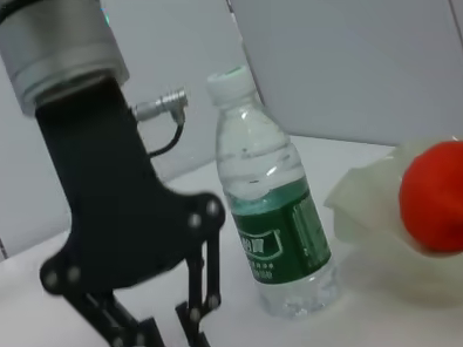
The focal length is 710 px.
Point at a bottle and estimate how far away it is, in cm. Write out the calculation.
Pixel: (269, 213)
Endpoints: (228, 73), (307, 313)
Span in the image = √((307 - 228)² + (313 - 73)²) = 253 px
True span ≈ 17.6 cm
Depth = focal length · true span / span in the image = 710 · 17.6 / 253 = 49.4 cm
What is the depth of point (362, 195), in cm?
55.8
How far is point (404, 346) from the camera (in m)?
0.43
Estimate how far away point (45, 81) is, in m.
0.35
